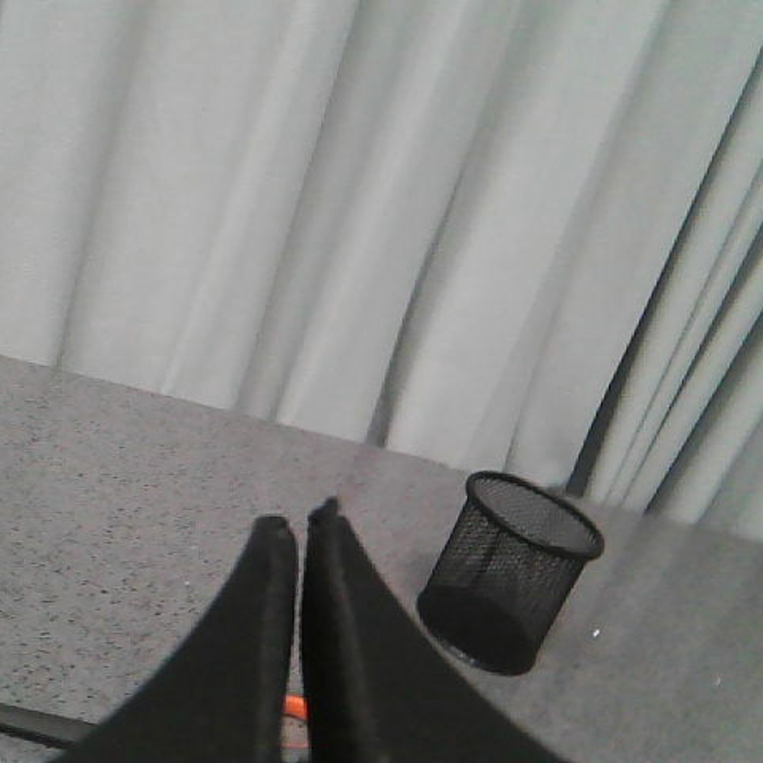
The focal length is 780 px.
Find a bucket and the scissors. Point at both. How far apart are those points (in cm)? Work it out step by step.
Bucket: at (511, 569), depth ≈ 46.8 cm
Scissors: at (3, 720), depth ≈ 32.9 cm
Offset across the image ≈ 24.9 cm
Depth offset = 46.8 − 32.9 = 13.9 cm
Total distance = √(offset across the image² + depth offset²) = √(24.9² + 13.9²) = 28.5 cm
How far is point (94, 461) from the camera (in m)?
0.55
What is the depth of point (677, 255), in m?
0.77
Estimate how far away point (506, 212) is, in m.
0.69
